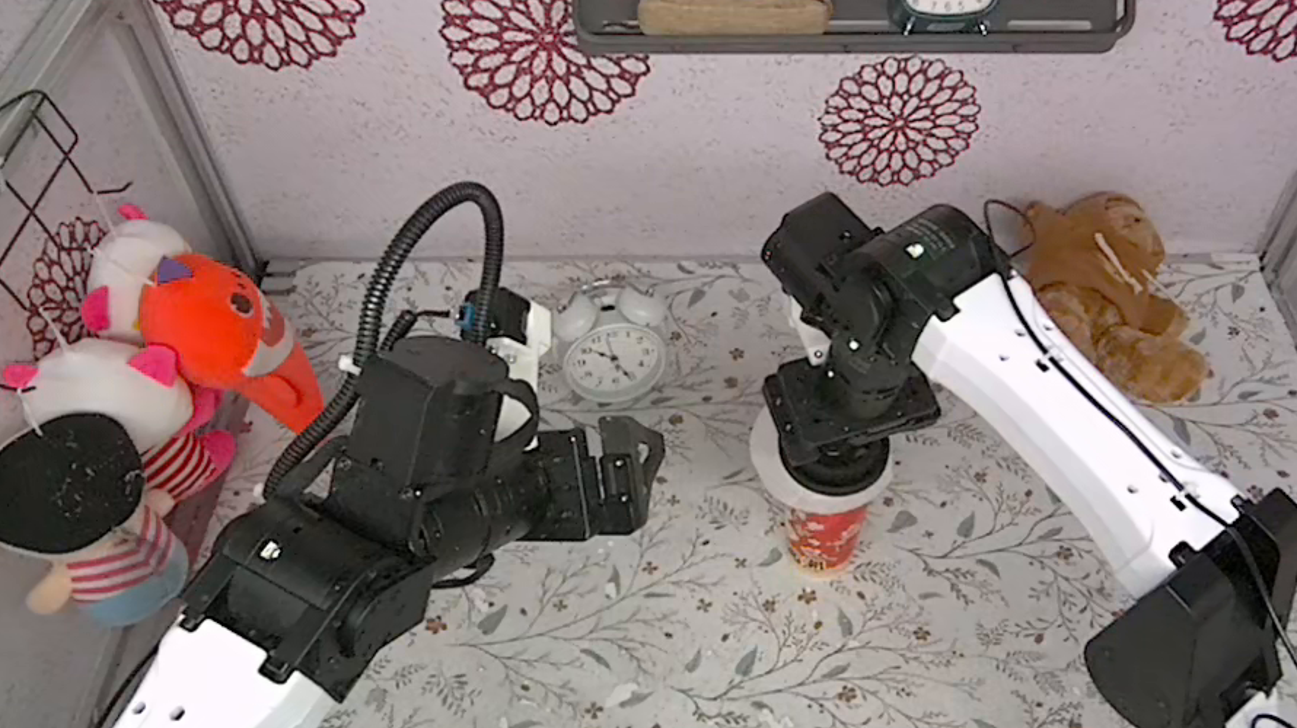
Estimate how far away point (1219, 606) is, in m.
0.514
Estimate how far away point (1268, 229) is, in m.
1.252
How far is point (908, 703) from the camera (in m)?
0.913
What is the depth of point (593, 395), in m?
1.096
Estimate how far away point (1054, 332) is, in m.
0.588
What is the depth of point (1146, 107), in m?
1.137
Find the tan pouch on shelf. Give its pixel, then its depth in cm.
(666, 9), 90.0 cm
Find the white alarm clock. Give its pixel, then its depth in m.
(615, 335), 1.051 m
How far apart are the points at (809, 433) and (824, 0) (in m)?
0.389
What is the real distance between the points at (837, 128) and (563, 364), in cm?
38.7
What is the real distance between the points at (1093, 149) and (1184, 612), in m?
0.768
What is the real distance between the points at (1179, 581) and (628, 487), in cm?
29.1
